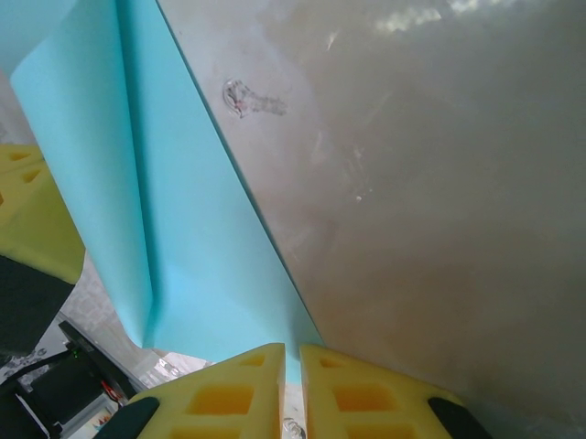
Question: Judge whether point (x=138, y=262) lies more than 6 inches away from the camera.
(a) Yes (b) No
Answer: (b) No

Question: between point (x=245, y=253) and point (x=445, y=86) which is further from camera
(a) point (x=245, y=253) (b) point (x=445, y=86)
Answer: (a) point (x=245, y=253)

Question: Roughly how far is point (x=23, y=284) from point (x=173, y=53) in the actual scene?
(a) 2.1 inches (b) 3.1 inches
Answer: (b) 3.1 inches

